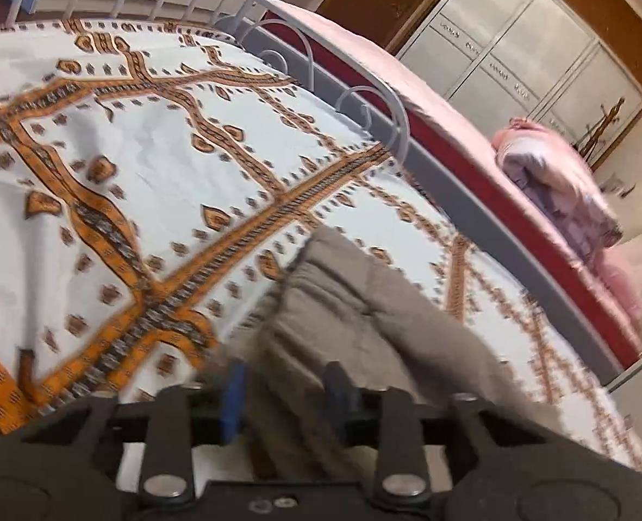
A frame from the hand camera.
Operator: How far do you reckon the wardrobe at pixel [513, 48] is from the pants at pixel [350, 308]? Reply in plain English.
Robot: In the real scene, the wardrobe at pixel [513, 48] and the pants at pixel [350, 308] are separated by 397.5 centimeters, point to point.
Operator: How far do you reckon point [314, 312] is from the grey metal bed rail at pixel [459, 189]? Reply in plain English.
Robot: In the real scene, point [314, 312] and the grey metal bed rail at pixel [459, 189] are separated by 107.3 centimeters, point to point.
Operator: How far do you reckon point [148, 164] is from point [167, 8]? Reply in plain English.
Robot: In the real scene, point [148, 164] and point [167, 8] are separated by 201.3 centimeters, point to point.
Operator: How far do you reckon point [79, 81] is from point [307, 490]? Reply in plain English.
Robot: In the real scene, point [79, 81] and point [307, 490] are separated by 35.4 centimeters, point to point.
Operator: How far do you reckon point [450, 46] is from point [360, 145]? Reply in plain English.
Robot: In the real scene, point [450, 46] and point [360, 145] are separated by 347.0 centimeters, point to point.
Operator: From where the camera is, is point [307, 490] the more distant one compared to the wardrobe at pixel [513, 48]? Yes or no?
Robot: No.
